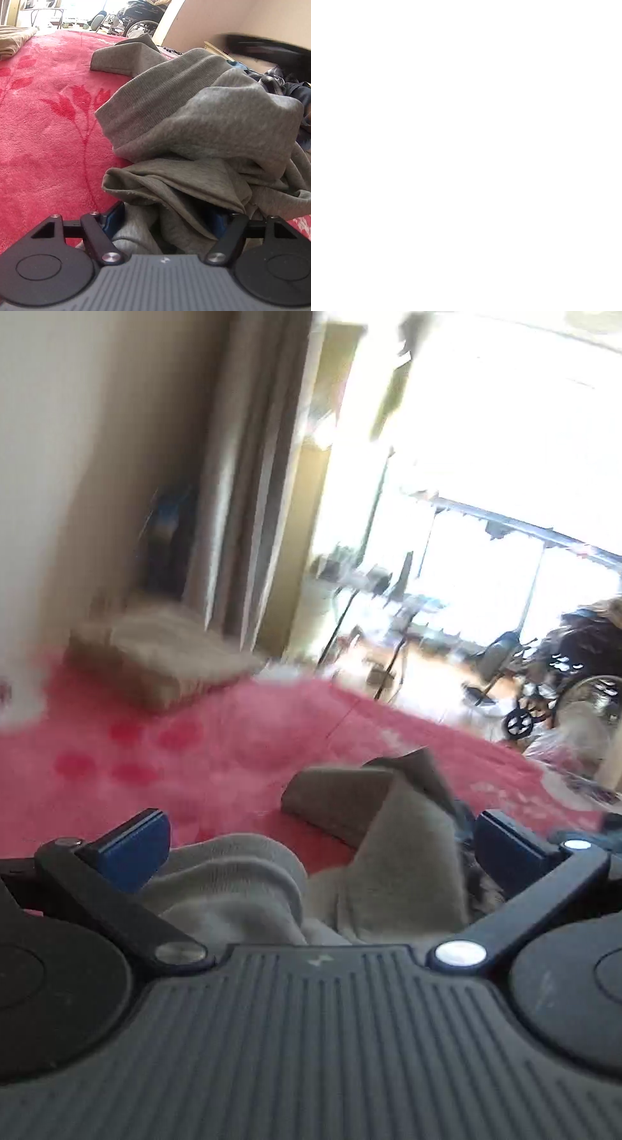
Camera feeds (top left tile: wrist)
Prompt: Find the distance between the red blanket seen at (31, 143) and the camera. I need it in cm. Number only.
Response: 17.8

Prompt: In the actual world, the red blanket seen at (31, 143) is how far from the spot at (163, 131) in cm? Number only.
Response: 16.5

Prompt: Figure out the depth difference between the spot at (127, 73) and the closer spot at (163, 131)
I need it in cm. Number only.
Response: 23.8

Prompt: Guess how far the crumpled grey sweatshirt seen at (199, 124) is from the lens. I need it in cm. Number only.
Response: 12.4

